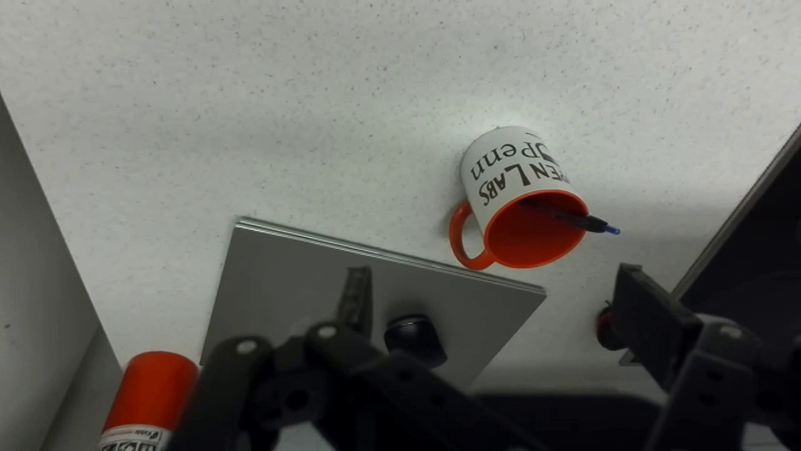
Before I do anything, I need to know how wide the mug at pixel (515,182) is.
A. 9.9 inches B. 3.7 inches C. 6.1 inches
B. 3.7 inches
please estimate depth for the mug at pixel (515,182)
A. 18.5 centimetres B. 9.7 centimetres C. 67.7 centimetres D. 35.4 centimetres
D. 35.4 centimetres
